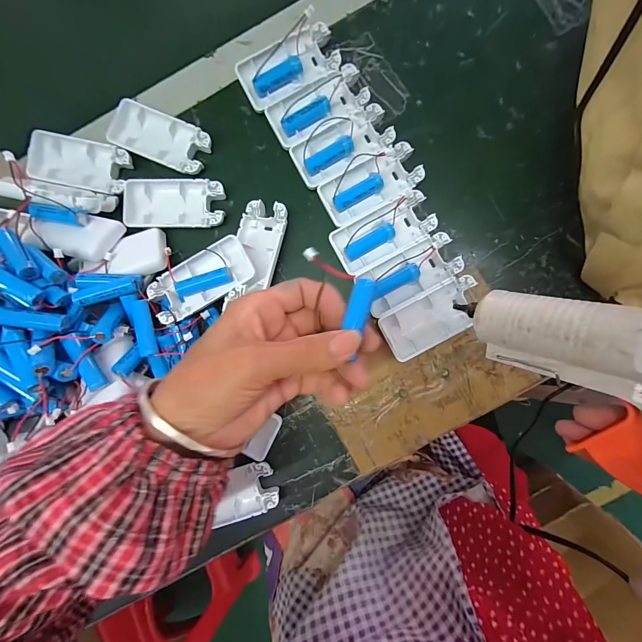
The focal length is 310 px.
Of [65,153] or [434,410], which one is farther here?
[65,153]

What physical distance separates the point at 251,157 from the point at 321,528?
419 mm

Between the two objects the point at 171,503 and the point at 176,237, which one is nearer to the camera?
the point at 171,503

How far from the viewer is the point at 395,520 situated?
1.064ft

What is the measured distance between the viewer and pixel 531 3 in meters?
0.293

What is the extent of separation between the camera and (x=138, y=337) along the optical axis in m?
0.273

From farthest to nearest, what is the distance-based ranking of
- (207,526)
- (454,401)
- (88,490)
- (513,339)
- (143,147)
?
1. (143,147)
2. (454,401)
3. (513,339)
4. (207,526)
5. (88,490)

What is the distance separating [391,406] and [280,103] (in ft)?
0.987

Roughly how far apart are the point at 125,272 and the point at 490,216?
346mm

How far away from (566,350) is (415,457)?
0.279 meters

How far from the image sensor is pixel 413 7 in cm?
30.4

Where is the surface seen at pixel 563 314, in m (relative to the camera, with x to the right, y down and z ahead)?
(0.142, -0.003, 0.174)

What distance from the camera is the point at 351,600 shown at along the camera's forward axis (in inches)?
10.43

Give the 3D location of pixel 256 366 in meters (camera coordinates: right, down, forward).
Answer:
(-0.032, 0.023, 0.161)

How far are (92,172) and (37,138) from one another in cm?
5.1

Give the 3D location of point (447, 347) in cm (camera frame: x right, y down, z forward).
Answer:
(11.9, 2.5, 28.5)

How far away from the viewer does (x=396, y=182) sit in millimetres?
299

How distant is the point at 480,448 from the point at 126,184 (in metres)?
0.504

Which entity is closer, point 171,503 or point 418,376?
point 171,503

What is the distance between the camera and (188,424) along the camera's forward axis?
161 mm

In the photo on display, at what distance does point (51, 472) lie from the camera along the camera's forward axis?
0.151 m

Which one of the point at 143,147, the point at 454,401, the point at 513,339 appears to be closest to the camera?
the point at 513,339

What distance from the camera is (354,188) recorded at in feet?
0.947
